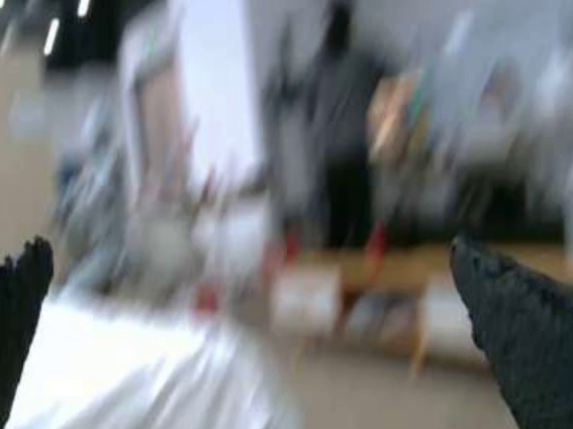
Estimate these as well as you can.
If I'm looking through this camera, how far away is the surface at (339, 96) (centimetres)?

Approximately 309.0 cm.

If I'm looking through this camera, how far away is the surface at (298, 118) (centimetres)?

Approximately 458.1 cm.

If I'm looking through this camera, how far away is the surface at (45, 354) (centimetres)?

Approximately 102.7 cm.

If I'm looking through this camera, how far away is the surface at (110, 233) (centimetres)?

Approximately 280.0 cm.

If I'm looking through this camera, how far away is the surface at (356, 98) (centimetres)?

Approximately 306.2 cm.

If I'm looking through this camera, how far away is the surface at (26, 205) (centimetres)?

Approximately 347.2 cm.

